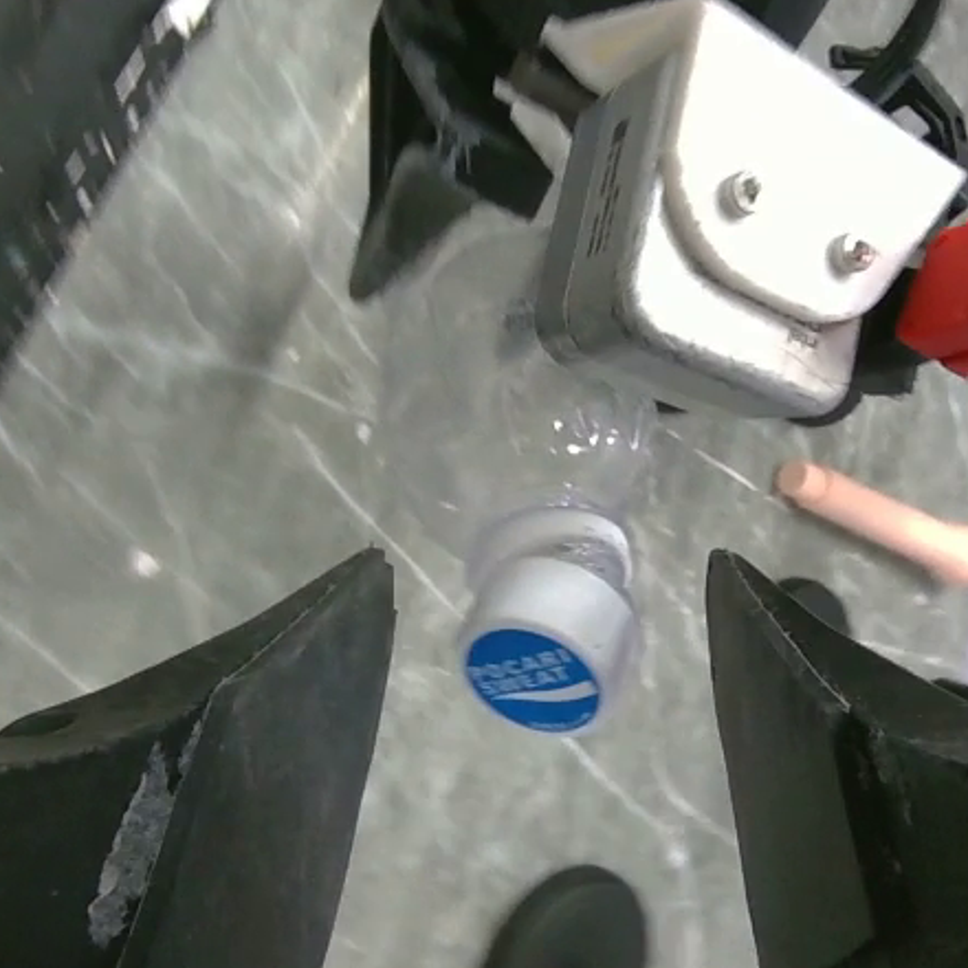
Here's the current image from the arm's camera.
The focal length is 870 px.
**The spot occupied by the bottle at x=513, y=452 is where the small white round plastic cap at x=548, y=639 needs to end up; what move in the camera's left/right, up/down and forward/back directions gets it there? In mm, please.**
8 millimetres to the left, then 31 millimetres up, then 26 millimetres forward

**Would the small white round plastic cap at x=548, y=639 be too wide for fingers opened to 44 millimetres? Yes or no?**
no

